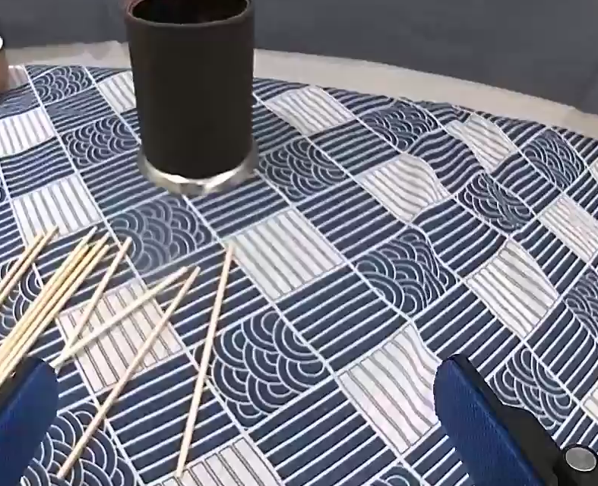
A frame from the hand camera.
How much further from the camera does point (x=17, y=61) appear to be than point (x=102, y=129) in inches? Point (x=17, y=61) is 5.9 inches farther back.
What depth does the camera see point (x=448, y=310) at in inches? Approximately 14.4 inches.
What depth would a depth sensor at the camera report for point (x=450, y=231) in inches? Around 16.6 inches.
From where this photo was taken, how far away is point (x=507, y=140) in inches? 20.2 inches.
depth check: point (x=334, y=21) vs point (x=93, y=317), which is farther That would be point (x=334, y=21).
